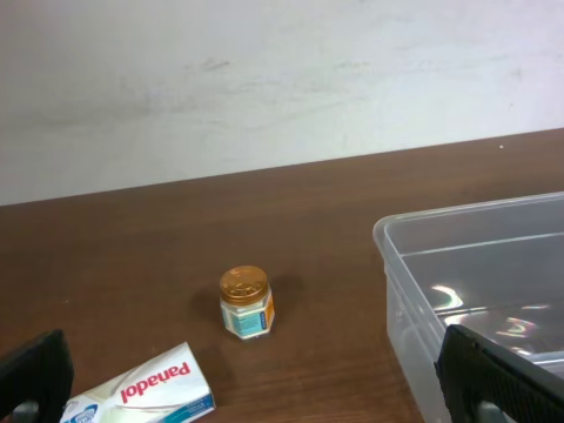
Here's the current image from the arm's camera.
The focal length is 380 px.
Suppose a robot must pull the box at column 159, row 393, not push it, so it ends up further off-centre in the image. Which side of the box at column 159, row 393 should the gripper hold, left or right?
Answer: left
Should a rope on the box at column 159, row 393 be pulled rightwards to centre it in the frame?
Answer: yes
